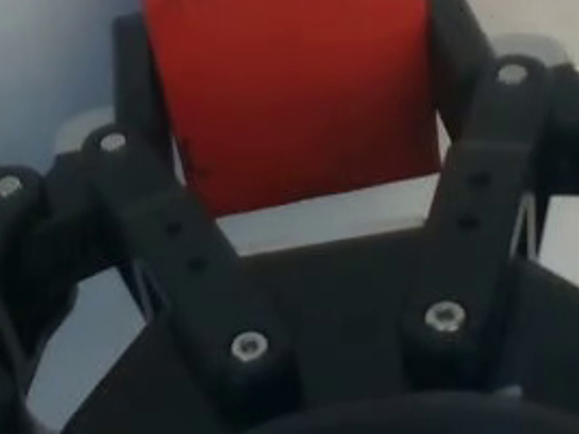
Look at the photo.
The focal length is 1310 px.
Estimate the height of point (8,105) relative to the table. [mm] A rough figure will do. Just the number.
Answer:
0
